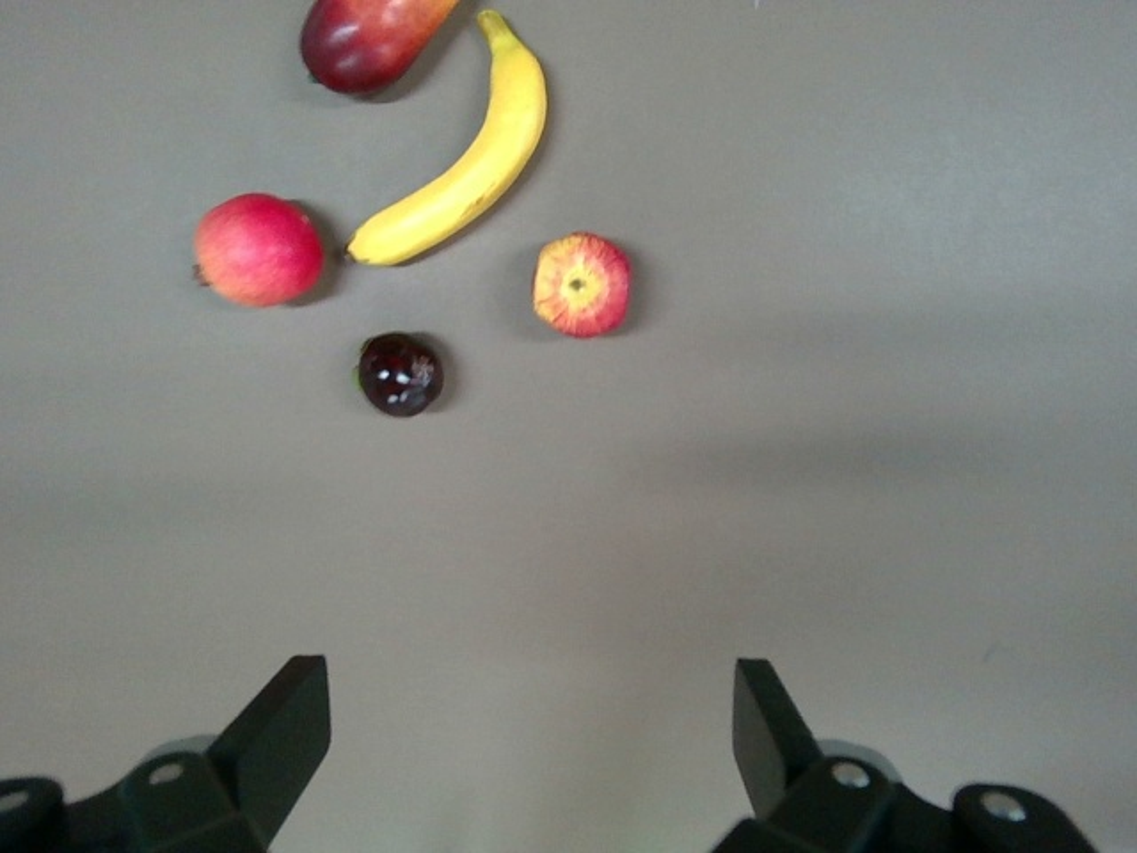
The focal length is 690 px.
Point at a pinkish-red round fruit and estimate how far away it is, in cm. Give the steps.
Position in the image: (258, 247)
Endpoints: (259, 194), (259, 306)
Span in the image = 306 - 194 = 112 px
Actual span: about 7.3 cm
Depth = focal length * actual span / span in the image = 690 * 7.3 / 112 = 45.0 cm
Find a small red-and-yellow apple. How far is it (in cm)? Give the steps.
Position in the image: (581, 279)
Endpoints: (581, 231), (581, 336)
Span in the image = 336 - 231 = 105 px
Actual span: about 6.7 cm
Depth = focal length * actual span / span in the image = 690 * 6.7 / 105 = 44.0 cm
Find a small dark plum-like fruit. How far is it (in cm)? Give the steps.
Position in the image: (400, 368)
Endpoints: (367, 341), (428, 403)
Span in the image = sqrt((428 - 367)^2 + (403 - 341)^2) = 87 px
Actual span: about 6.0 cm
Depth = focal length * actual span / span in the image = 690 * 6.0 / 87 = 47.6 cm
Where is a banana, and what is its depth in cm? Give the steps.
Position in the image: (436, 212)
Endpoints: (405, 260), (526, 47)
Span in the image = sqrt((526 - 405)^2 + (260 - 47)^2) = 245 px
Actual span: about 16.2 cm
Depth = focal length * actual span / span in the image = 690 * 16.2 / 245 = 45.6 cm
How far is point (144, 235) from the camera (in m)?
0.51
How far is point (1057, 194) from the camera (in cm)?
48.0
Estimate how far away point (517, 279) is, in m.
0.51
